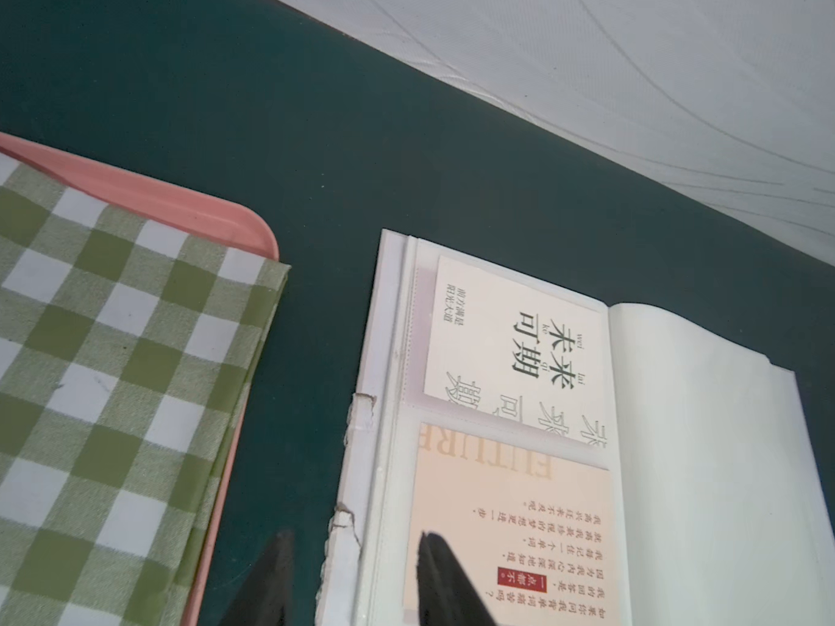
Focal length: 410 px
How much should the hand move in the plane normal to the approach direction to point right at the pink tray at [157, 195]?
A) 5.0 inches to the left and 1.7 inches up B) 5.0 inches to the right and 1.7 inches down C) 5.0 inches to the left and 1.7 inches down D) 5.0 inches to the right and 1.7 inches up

A

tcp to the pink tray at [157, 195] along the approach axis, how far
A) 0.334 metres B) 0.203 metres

B

